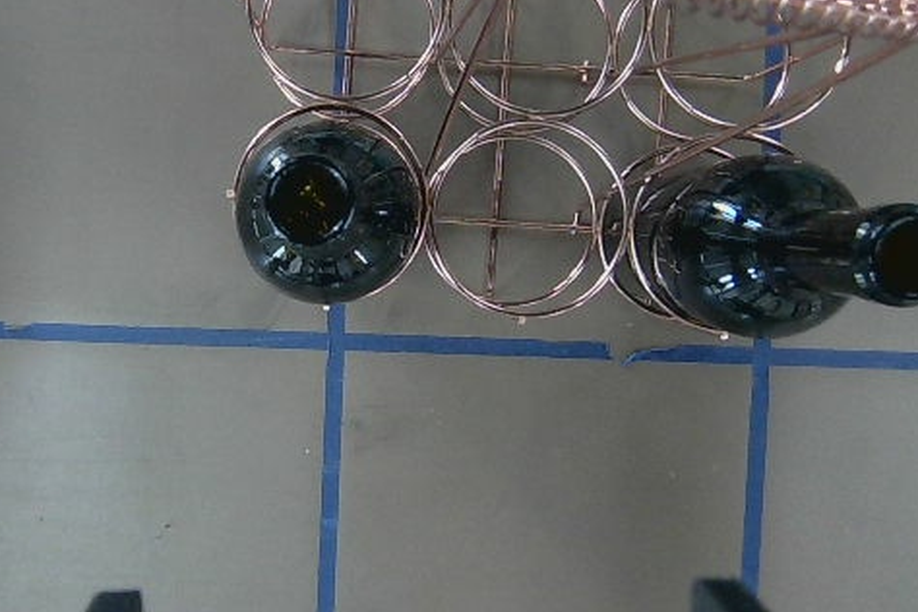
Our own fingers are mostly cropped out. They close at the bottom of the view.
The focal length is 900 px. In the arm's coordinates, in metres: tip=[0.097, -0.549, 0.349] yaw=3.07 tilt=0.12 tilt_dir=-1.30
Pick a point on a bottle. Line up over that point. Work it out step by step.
Bottle: at (756, 244)
Where the gripper would land: (394, 388)
Gap right in the picture ≈ 0.128 m
Gap up in the picture ≈ 0.070 m
Picture right, in the arm's axes = (cos(yaw), sin(yaw)) = (cos(3.07), sin(3.07)) = (-0.997, 0.072)
Picture up, in the arm's axes = (-sin(yaw), cos(yaw)) = (-0.072, -0.997)
Move = gap right * picture right + gap up * picture up = 0.128 * (-0.997, 0.072) + 0.070 * (-0.072, -0.997) = (-0.133, -0.061) m
Goal = tip + move = (0.097, -0.549) + (-0.133, -0.061) = (-0.036, -0.610) m
Distance to move = sqrt((-0.133)^2 + (-0.061)^2) = 0.146 m
Already lined up (within 0.02 m)? 0.146 >= 0.02, so no
